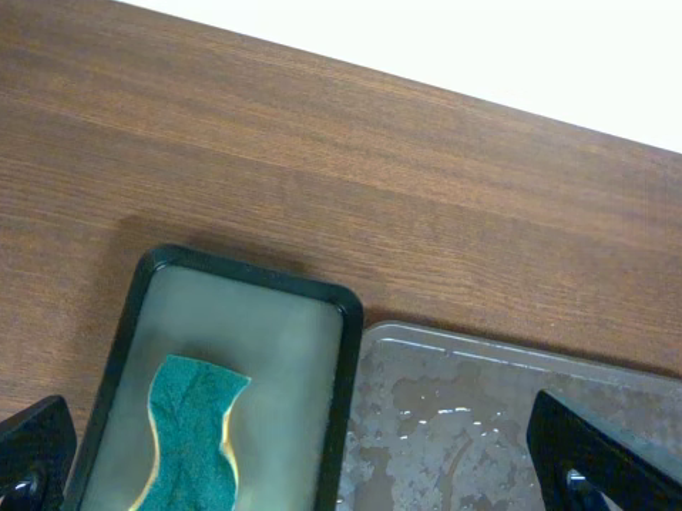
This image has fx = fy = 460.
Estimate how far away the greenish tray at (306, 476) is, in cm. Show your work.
Real span ~ 18.9 cm
Edges: (104, 375), (344, 420)
Apparent span = sqrt((344 - 104)**2 + (420 - 375)**2) = 244 px
Depth = focal length * real span / apparent span = 460 * 18.9 / 244 = 35.6 cm
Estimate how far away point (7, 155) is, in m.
0.405
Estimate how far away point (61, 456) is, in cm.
9.1
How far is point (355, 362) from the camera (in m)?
0.380
